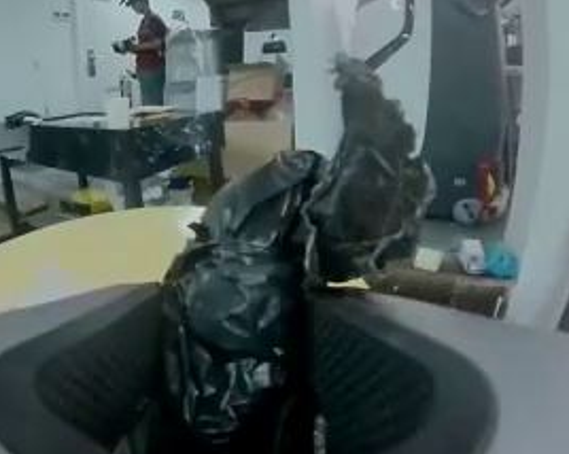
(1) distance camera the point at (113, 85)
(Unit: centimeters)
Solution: 323 cm.
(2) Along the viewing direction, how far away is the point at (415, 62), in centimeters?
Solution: 119 cm.
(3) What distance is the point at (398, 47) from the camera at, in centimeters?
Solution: 120 cm.
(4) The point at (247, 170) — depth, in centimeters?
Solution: 135 cm.
